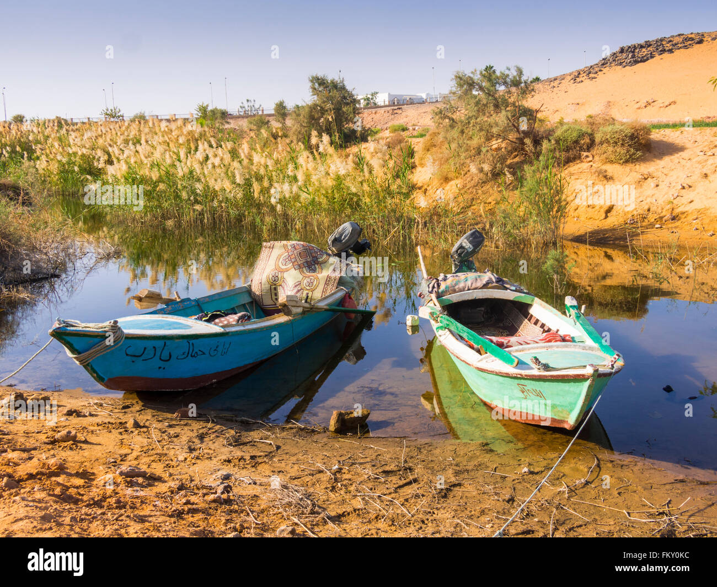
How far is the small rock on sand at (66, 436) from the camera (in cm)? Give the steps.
Edge pixels: (54, 436), (77, 435)
Real size ≈ 20.4 cm
Apparent size = √((77 - 54)² + (436 - 435)²) = 23 px
Focal length ≈ 550 px
Distance = focal length · real size / apparent size = 550 · 20.4 / 23 = 487.8 cm
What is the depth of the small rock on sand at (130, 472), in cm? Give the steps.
Edge pixels: (116, 472), (147, 472)
Real size ≈ 23.4 cm
Apparent size = 147 - 116 = 31 px
Distance = focal length · real size / apparent size = 550 · 23.4 / 31 = 415.2 cm
